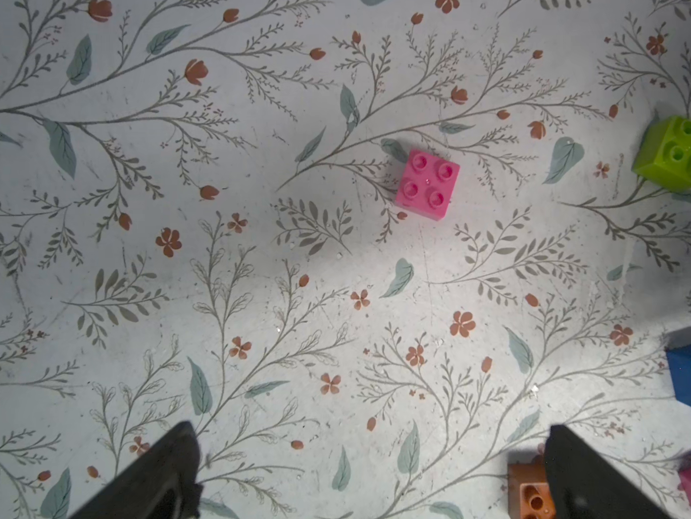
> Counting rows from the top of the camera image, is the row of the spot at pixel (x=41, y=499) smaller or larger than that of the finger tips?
Larger
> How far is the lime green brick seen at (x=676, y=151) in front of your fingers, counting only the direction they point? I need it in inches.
Around 5.6 inches
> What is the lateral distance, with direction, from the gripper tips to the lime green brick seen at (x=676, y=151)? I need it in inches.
Right: 6.9 inches
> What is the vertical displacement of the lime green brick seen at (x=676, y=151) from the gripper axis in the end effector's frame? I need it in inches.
Up: 1.9 inches
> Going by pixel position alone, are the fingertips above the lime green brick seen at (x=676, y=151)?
No
